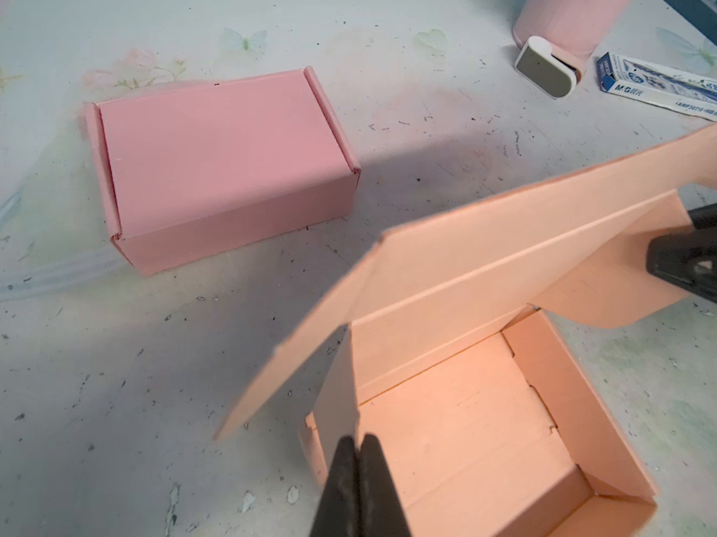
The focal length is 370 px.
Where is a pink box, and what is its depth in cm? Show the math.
Position in the image: (226, 163)
Edges: (101, 193), (343, 132)
Apparent size = √((343 − 101)² + (193 − 132)²) = 250 px
True size ≈ 15.4 cm
Depth = focal length × true size ÷ apparent size = 370 × 15.4 ÷ 250 = 22.8 cm
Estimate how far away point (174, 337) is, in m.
0.226
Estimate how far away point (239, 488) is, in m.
0.196
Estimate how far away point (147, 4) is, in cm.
36.2
